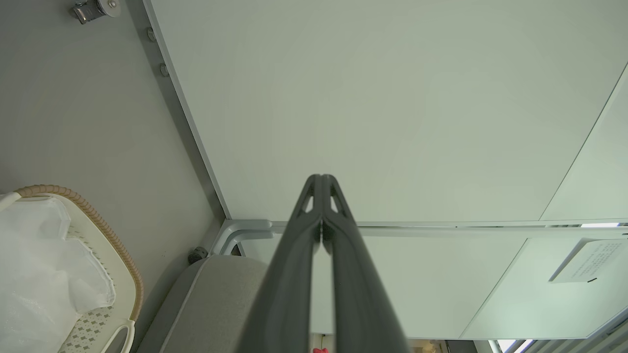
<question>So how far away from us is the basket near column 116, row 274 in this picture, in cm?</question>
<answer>40.3</answer>
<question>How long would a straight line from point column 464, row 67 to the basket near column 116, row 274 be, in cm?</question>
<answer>82.0</answer>
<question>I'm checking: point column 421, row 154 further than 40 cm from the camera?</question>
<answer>Yep.</answer>
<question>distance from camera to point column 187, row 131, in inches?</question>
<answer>31.1</answer>
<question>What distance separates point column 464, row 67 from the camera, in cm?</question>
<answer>54.5</answer>
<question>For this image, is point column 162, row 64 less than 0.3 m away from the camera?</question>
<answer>Nope.</answer>
